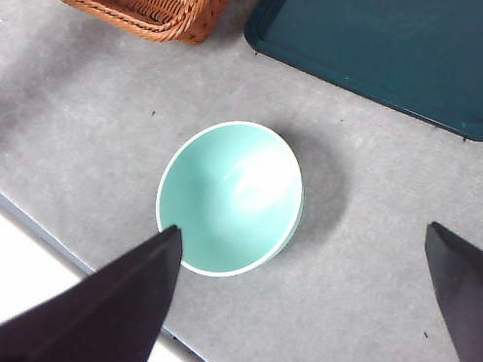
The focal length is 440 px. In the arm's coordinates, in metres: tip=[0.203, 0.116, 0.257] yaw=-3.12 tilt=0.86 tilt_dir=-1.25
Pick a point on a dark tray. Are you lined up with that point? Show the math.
Dark tray: pixel (408, 26)
Where the gripper would land if it went straight down: (402, 303)
Error right in the picture: about 0.027 m
Error up in the picture: about 0.234 m
Picture right, in the arm's axes = (cos(yaw), sin(yaw)) = (cos(-3.12), sin(-3.12)) = (-1.000, -0.022)
Picture up, in the arm's axes = (-sin(yaw), cos(yaw)) = (0.022, -1.000)
Move = error right * picture right + error up * picture up = 0.027 * (-1.000, -0.022) + 0.234 * (0.022, -1.000) = (-0.022, -0.235) m
Target = tip + move = (0.203, 0.116) + (-0.022, -0.235) = (0.181, -0.119) m
Distance to move = sqrt((-0.022)^2 + (-0.235)^2) = 0.236 m
Lined up (within 0.02 m)? 0.236 >= 0.02, so no
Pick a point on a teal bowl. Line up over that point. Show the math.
Teal bowl: pixel (230, 198)
Where the gripper would land if it went straight down: (402, 303)
Error right in the picture: about -0.142 m
Error up in the picture: about 0.088 m
Picture right, in the arm's axes = (cos(yaw), sin(yaw)) = (cos(-3.12), sin(-3.12)) = (-1.000, -0.022)
Picture up, in the arm's axes = (-sin(yaw), cos(yaw)) = (0.022, -1.000)
Move = error right * picture right + error up * picture up = -0.142 * (-1.000, -0.022) + 0.088 * (0.022, -1.000) = (0.144, -0.085) m
Target = tip + move = (0.203, 0.116) + (0.144, -0.085) = (0.347, 0.031) m
Distance to move = sqrt(0.144^2 + (-0.085)^2) = 0.167 m
Lined up before moving (within 0.02 m)? 0.167 >= 0.02, so no
